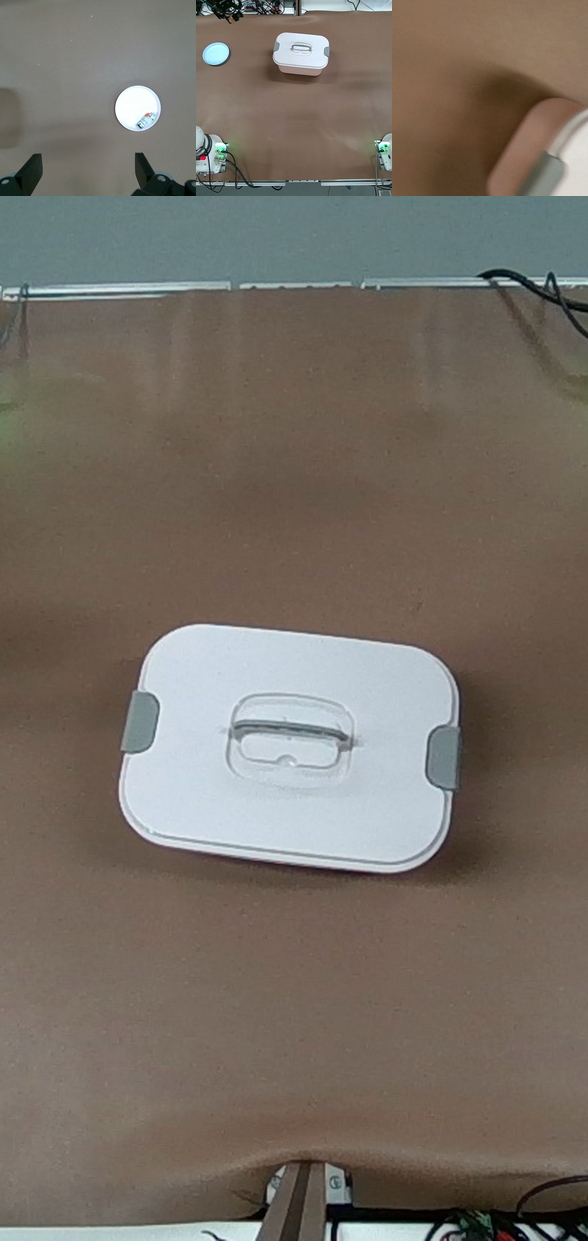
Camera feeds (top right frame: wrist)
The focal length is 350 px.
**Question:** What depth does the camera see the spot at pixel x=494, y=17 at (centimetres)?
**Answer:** 48.7 cm

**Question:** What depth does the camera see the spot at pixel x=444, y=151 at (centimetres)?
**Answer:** 51.3 cm

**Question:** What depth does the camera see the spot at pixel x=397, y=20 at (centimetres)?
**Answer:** 44.9 cm

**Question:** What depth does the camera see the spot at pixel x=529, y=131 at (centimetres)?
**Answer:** 48.5 cm

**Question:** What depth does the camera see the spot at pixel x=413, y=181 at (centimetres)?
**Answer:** 50.9 cm

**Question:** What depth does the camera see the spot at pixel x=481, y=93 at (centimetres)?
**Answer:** 50.7 cm

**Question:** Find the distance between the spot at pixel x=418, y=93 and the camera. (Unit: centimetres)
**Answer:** 48.0 cm

